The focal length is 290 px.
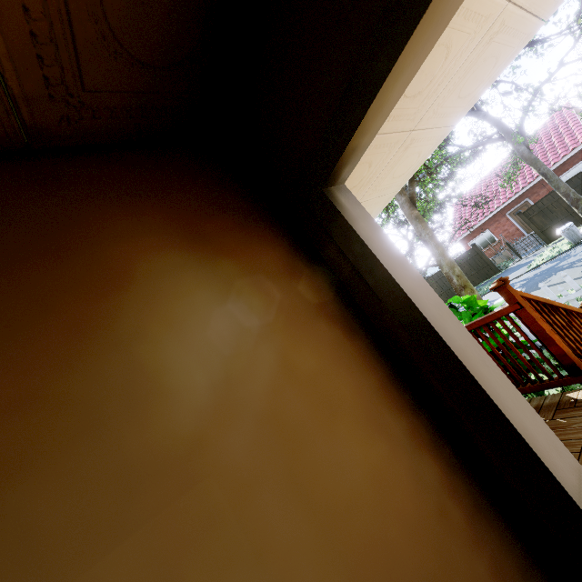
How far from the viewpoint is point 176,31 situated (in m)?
1.08

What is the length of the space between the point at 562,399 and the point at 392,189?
294 centimetres

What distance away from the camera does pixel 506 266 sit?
63.3ft

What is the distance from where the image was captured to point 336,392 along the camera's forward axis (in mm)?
1101

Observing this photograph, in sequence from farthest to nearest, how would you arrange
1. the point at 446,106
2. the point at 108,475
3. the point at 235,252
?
the point at 446,106, the point at 235,252, the point at 108,475

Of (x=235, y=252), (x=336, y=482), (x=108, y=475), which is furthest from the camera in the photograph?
(x=235, y=252)

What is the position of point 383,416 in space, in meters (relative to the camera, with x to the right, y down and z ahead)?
(0.36, 0.49, 1.12)

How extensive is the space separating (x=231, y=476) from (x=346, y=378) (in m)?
0.53

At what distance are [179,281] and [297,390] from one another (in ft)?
1.95

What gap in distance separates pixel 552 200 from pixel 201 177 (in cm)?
2172

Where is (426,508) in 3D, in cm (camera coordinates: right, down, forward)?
(47, 76, 101)

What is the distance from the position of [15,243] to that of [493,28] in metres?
3.34

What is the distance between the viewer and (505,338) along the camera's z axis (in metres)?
2.82

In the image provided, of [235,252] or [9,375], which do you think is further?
[235,252]

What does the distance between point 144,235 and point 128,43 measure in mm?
669

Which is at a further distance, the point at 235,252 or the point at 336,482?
the point at 235,252

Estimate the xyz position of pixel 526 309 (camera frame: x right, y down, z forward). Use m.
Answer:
(2.10, 0.17, 2.59)

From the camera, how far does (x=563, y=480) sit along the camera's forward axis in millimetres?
962

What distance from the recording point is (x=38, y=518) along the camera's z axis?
2.21 ft

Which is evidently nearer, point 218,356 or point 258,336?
point 218,356

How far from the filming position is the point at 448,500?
1.05 m

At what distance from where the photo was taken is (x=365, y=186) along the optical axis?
3363 millimetres

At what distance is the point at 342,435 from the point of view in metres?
1.03
